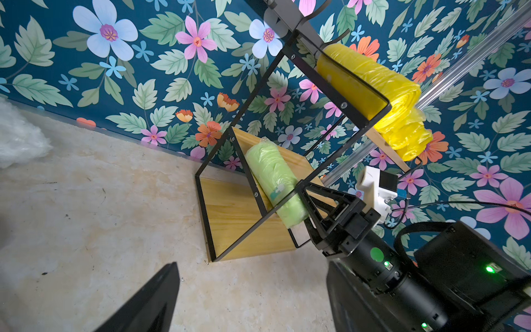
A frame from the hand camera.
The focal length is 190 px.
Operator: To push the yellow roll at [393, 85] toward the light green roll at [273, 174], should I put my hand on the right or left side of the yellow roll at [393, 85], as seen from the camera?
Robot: right
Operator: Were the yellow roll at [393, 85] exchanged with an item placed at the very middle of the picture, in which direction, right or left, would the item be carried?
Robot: right
